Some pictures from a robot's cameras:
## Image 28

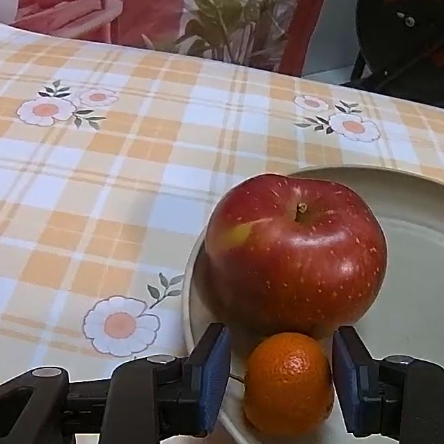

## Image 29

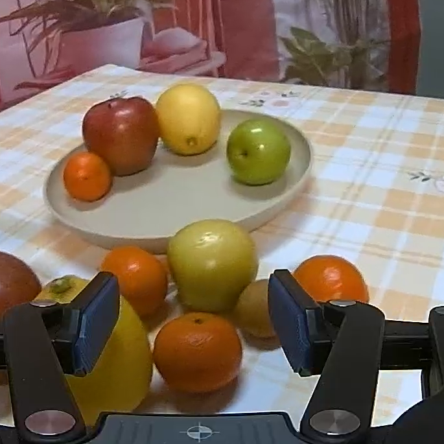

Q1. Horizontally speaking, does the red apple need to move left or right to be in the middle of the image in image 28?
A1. left

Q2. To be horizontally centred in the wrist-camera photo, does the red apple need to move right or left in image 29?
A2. right

